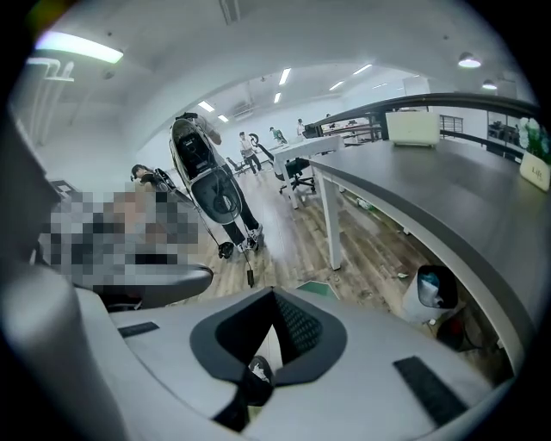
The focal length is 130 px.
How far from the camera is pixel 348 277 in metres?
0.751

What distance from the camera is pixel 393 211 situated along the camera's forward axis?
0.650ft

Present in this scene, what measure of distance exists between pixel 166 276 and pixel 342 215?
139.5 cm

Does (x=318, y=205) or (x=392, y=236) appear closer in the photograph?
(x=392, y=236)

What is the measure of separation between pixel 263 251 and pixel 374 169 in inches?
44.35

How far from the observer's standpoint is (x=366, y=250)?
845 mm

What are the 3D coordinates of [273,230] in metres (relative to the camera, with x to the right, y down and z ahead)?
(0.002, 0.101, 1.458)

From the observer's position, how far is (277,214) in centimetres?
168.9

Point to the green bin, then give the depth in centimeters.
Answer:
(315, 288), 57.7 centimeters

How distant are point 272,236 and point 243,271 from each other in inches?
18.62

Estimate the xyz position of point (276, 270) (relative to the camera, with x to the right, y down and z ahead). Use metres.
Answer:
(0.029, 0.399, 1.013)

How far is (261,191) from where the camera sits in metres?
2.660

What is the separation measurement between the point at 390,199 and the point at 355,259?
32.05 inches

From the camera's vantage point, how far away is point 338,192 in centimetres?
160.3

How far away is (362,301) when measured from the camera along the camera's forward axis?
603 mm

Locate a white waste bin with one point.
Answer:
[430, 288]

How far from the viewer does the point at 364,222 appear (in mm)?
1050

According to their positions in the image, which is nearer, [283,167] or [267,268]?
[267,268]
